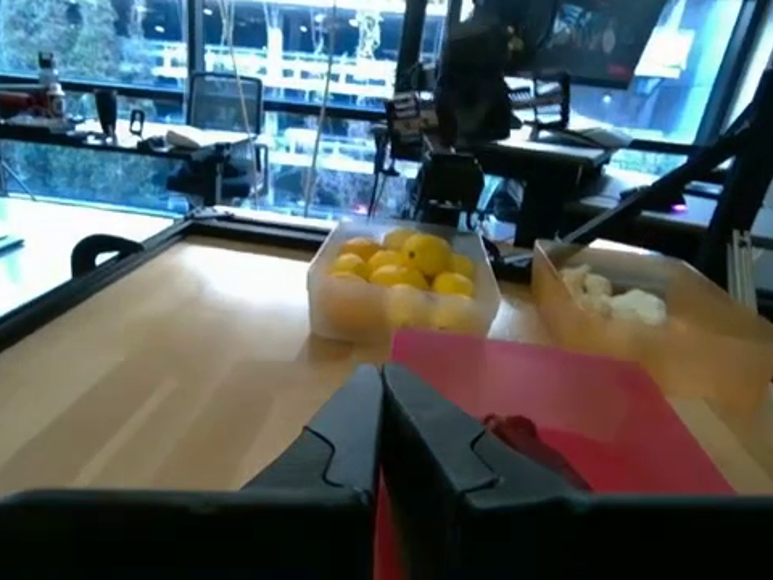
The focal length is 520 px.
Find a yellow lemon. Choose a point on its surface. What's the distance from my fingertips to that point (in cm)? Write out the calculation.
Where the fingertips would meet: pixel (383, 386), depth: about 11.0 cm
Yellow lemon: pixel (424, 248), depth: about 60.0 cm
Forward = object depth - fingertip depth = 60.0 - 11.0 = 49.0 cm
Right of the fingertips: about 9.3 cm
Down from the fingertips: about -7.2 cm
Straight-line distance = sqrt(forward^2 + right^2 + down^2) = sqrt(49.0^2 + 9.3^2 + (-7.2)^2) = 50.4 cm
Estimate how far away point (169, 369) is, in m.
0.449
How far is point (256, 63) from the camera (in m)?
3.290
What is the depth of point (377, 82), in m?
3.176
